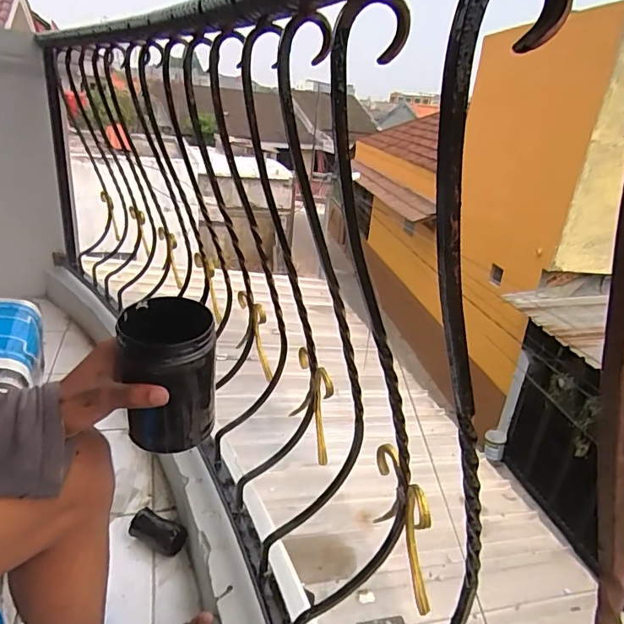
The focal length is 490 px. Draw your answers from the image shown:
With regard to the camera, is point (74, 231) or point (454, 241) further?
point (74, 231)

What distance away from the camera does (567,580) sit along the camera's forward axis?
2339 mm

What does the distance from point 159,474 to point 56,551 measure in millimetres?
658

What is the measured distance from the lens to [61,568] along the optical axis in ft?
1.67

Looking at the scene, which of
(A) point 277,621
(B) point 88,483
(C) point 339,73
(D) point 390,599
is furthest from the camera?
(D) point 390,599

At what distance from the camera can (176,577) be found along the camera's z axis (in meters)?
0.89

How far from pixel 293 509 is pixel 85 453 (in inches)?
83.37

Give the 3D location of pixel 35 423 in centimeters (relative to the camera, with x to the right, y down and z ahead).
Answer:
(-23.9, 9.6, 41.5)

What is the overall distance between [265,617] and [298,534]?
5.305 feet

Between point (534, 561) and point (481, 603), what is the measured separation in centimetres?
55.3

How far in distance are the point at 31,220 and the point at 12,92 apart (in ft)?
1.52

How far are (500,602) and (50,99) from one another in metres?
2.65

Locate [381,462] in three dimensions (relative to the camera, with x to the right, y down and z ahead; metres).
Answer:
(0.087, 0.190, 0.612)

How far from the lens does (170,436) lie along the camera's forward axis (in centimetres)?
46.8

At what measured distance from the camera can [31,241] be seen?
75.14 inches

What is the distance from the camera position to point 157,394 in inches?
16.52

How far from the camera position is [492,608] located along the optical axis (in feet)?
6.69

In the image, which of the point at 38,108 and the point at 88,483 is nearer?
the point at 88,483

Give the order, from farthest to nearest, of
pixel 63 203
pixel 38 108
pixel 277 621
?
pixel 63 203
pixel 38 108
pixel 277 621

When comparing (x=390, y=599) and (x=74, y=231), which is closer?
(x=74, y=231)

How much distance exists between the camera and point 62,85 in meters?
1.62

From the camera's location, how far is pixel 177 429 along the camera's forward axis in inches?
18.24

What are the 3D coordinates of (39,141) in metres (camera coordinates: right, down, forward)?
(-0.990, -0.618, 1.754)
